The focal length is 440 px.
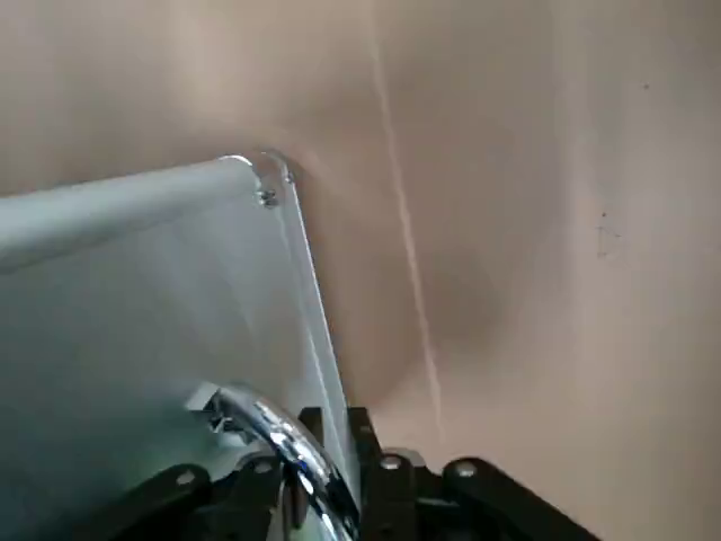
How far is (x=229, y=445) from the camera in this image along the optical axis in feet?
0.53

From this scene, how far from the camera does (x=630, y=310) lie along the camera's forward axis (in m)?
0.31

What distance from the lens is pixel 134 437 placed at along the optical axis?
130 millimetres

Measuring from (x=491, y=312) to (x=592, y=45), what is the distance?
0.609ft

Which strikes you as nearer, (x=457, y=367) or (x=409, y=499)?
(x=409, y=499)

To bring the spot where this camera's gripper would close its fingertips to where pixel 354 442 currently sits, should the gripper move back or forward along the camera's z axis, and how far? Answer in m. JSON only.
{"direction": "back", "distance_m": 0.030}

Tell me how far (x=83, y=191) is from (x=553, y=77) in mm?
265

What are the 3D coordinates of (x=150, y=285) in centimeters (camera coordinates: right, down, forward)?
(-7.1, 0.4, 14.5)

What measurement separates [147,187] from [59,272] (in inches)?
1.92

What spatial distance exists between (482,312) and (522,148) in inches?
4.79

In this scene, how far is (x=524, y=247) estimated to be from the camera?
0.31 metres

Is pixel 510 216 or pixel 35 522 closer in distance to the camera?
pixel 35 522

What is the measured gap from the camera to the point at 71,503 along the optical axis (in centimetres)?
11.2

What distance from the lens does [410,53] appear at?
0.911 ft

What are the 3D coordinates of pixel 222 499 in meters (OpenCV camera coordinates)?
(-0.033, 0.054, 0.103)

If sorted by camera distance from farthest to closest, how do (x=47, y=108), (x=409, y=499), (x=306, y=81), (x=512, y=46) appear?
1. (x=47, y=108)
2. (x=306, y=81)
3. (x=512, y=46)
4. (x=409, y=499)

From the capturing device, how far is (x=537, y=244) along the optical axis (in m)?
0.31

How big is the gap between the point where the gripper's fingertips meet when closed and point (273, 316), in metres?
0.09

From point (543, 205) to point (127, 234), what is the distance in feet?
0.84

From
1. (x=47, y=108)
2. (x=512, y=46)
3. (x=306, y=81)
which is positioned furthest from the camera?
(x=47, y=108)

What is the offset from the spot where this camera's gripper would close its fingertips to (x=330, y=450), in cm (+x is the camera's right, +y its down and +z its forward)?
(-1.3, 6.5, 13.6)

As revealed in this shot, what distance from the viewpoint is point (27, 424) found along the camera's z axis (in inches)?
4.10

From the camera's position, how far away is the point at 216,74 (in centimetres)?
30.0

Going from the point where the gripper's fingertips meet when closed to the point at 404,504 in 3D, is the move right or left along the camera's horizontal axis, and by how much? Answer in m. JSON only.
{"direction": "right", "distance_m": 0.017}

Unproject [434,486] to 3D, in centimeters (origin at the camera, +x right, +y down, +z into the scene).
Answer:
(1.8, 5.2, 10.5)

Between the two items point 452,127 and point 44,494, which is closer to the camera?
point 44,494

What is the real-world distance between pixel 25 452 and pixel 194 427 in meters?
0.06
